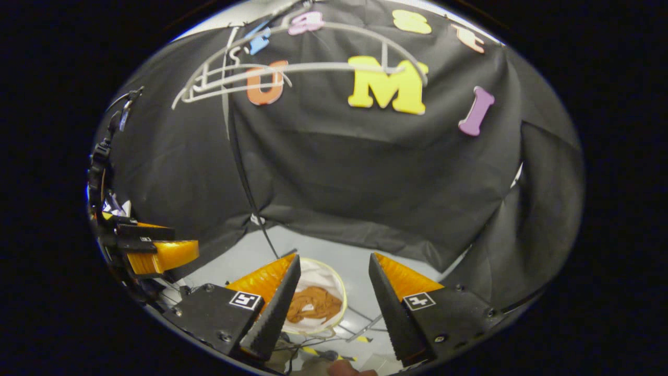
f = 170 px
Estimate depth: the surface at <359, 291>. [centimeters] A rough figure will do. about 94 centimeters
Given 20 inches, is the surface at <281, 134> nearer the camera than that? no
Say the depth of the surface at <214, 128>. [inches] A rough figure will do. about 28 inches
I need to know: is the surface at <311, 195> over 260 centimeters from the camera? no
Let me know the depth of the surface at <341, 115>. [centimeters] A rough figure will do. about 74 centimeters
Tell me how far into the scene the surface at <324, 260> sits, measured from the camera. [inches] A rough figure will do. about 47 inches
